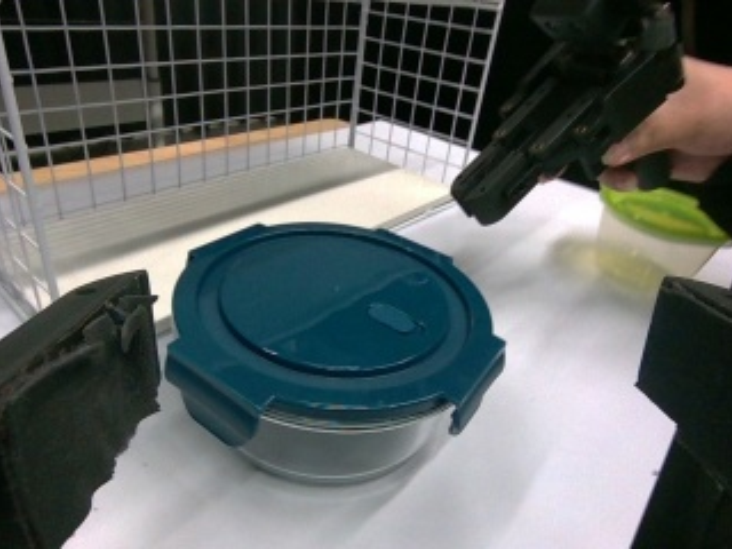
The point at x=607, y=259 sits 43 cm from the camera.
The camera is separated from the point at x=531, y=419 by 28 cm.
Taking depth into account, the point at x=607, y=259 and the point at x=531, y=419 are 21 cm apart.
